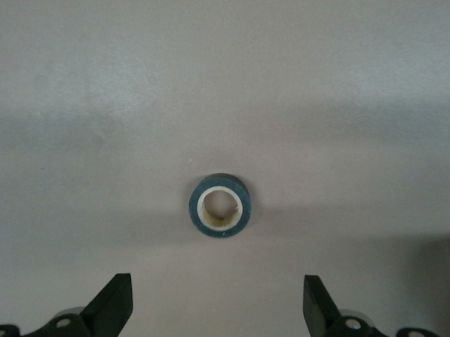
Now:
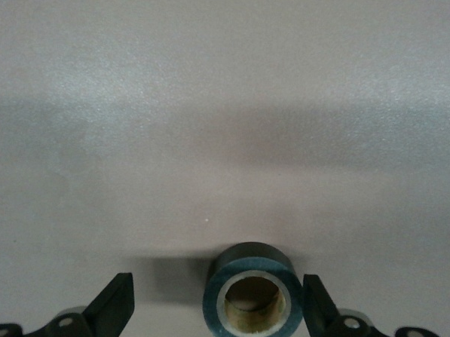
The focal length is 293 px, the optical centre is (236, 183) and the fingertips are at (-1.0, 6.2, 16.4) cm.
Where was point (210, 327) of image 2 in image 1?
[194, 223]
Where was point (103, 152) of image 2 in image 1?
[125, 120]
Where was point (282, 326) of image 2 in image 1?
[238, 221]
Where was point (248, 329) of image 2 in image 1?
[217, 224]
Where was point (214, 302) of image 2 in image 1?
[195, 207]
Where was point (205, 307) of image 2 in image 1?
[190, 210]
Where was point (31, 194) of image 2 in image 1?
[81, 149]
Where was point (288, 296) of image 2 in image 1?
[240, 203]
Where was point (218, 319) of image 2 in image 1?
[199, 218]
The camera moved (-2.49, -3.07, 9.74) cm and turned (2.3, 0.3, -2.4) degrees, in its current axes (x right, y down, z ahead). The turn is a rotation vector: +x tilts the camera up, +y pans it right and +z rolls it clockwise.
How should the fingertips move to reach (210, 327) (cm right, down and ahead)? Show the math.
Match in image 1: (194, 223)
Lens distortion: small
Without the rotation = (194, 223) rotated by (-2.3, -0.3, 2.4) degrees = (190, 233)
Parallax in y = 233 - 327 = -94 px
Pixels from centre = 233 - 183 = 50 px
Depth = (focal length * move down - pixels from centre * move ahead) / parallax = (293 * (-3.07) - 50 * 9.74) / (-94) = (-899.51 - 487) / (-94) = -1386.51 / (-94) = 14.8 cm
Right of the camera = (x - centre x) * depth / focal length = (210 - 236) * 14.8 / 293 = -1.3 cm
Down from the camera = (y - centre y) * depth / focal length = (327 - 183) * 14.8 / 293 = 7.3 cm
Offset = (right, down, depth) - fingertips = (-1.3, 7.3, 14.8) - (-1.0, 6.2, 16.4) = (-0.3, 1.1, -1.6) cm
Between the fingers? yes
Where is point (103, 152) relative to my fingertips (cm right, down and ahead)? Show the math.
Match in image 1: (125, 120)
Lens distortion: small
Without the rotation = (125, 120) rotated by (-2.3, -0.3, 2.4) degrees = (127, 128)
Parallax in x = 127 - 103 = 24 px
Pixels from centre = 127 - 236 = -109 px
Depth = (focal length * move right - pixels from centre * move ahead) / parallax = (293 * (-2.49) - (-109) * 9.74) / 24 = (-729.57 - (-1061.66)) / 24 = 332.09 / 24 = 13.8 cm
Right of the camera = (x - centre x) * depth / focal length = (103 - 236) * 13.8 / 293 = -6.3 cm
Down from the camera = (y - centre y) * depth / focal length = (152 - 183) * 13.8 / 293 = -1.5 cm
Offset = (right, down, depth) - fingertips = (-6.3, -1.5, 13.8) - (-1.0, 6.2, 16.4) = (-5.3, -7.7, -2.6) cm
Between the fingers? no
